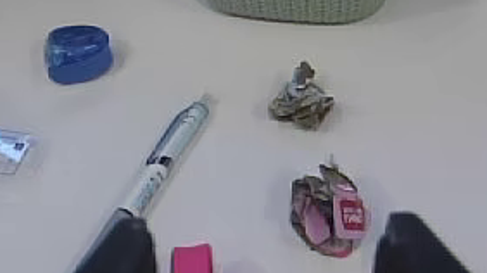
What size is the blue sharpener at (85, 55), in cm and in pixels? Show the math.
Actual size ≈ 3.9 cm
Edges: (45, 55), (111, 55)
Size in the image = 111 - 45 = 66 px
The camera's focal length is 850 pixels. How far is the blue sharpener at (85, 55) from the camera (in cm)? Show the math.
Distance from the camera = focal length · actual size / size in the image = 850 · 3.9 / 66 = 50.2 cm
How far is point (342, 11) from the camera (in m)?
0.54
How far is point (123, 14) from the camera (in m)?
0.57
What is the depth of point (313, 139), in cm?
47.9
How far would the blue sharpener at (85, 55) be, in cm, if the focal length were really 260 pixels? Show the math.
Distance from the camera = focal length · actual size / size in the image = 260 · 3.9 / 66 = 15.4 cm
